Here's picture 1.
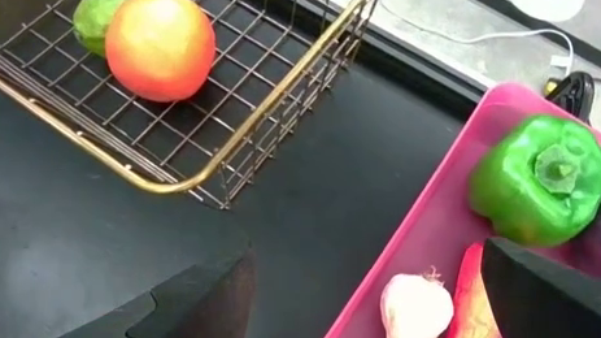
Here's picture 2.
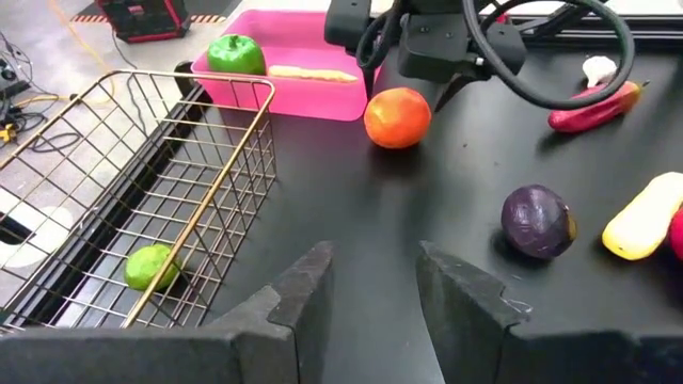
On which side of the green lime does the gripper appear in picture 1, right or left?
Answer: right
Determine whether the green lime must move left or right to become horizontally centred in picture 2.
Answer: right
